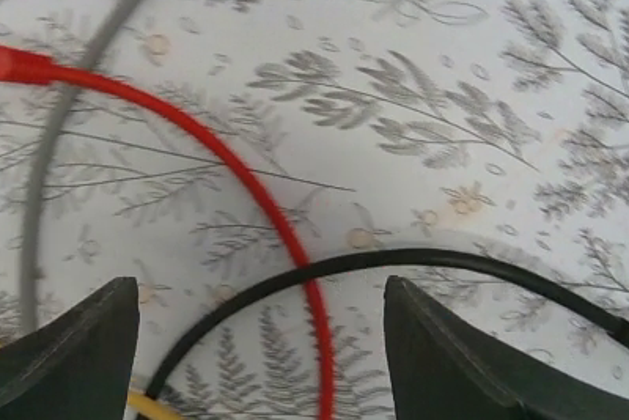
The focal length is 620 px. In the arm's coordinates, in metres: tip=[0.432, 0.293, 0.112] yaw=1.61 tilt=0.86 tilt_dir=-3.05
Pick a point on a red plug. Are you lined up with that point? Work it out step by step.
Red plug: pixel (8, 65)
Where the gripper would land if it went straight down: (277, 258)
Gap right in the image ≈ -0.096 m
Gap up in the image ≈ 0.071 m
Image right, in the arm's axes = (cos(yaw), sin(yaw)) = (cos(1.61), sin(1.61)) = (-0.039, 0.999)
Image up, in the arm's axes = (-sin(yaw), cos(yaw)) = (-0.999, -0.039)
Move = gap right × image right + gap up × image up = -0.096 × (-0.039, 0.999) + 0.071 × (-0.999, -0.039) = (-0.067, -0.099) m
Target = tip + move = (0.432, 0.293) + (-0.067, -0.099) = (0.365, 0.194) m
Distance to move = √((-0.067)² + (-0.099)²) = 0.120 m
Lined up (within 0.02 m)? 0.120 ≥ 0.02, so no
